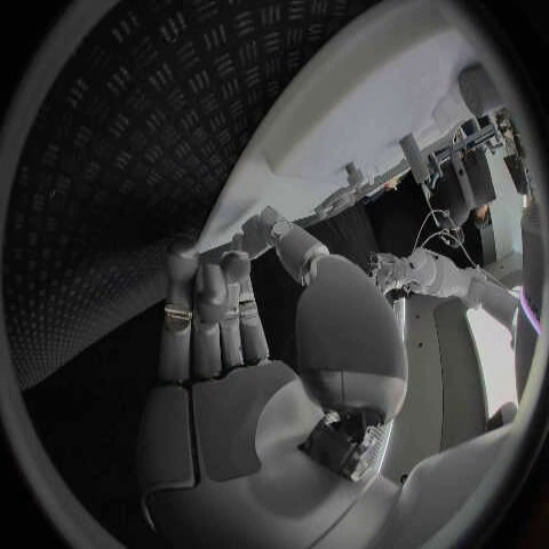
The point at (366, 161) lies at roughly 11 cm from the camera.
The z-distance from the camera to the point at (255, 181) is 9 cm.
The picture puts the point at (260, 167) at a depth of 8 cm.
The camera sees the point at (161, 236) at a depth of 9 cm.
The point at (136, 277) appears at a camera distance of 11 cm.
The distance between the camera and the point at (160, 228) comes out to 8 cm.
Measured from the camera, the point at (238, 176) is 8 cm away.
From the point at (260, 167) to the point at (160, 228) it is 7 cm.
